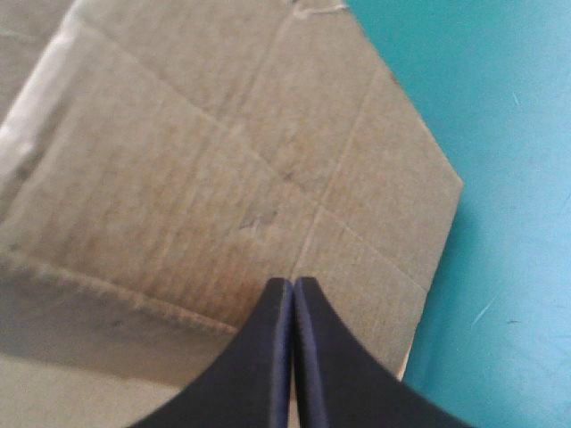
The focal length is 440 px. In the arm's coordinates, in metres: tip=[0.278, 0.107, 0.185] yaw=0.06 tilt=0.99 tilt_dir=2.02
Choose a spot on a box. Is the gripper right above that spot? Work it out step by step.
Box: pixel (223, 178)
Spot straight below the gripper: (409, 369)
Offset right in the image ≈ -0.001 m
Offset up in the image ≈ 0.025 m
Image right, in the arm's axes = (cos(yaw), sin(yaw)) = (cos(0.06), sin(0.06)) = (0.998, 0.060)
Image up, in the arm's axes = (-sin(yaw), cos(yaw)) = (-0.060, 0.998)
Move = offset right × image right + offset up × image up = -0.001 × (0.998, 0.060) + 0.025 × (-0.060, 0.998) = (-0.002, 0.025) m
New position = tip + move = (0.278, 0.107) + (-0.002, 0.025) = (0.276, 0.132) m
Length of the move = √((-0.002)² + 0.025²) = 0.025 m
Lined up (within 0.02 m)? 0.025 ≥ 0.02, so no
